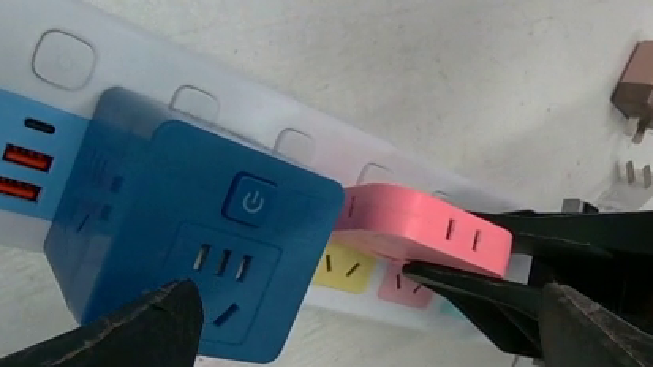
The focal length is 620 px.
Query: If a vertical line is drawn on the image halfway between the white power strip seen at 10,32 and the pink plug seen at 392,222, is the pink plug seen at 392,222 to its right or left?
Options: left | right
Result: right
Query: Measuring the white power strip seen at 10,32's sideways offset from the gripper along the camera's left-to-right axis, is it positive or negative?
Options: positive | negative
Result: negative
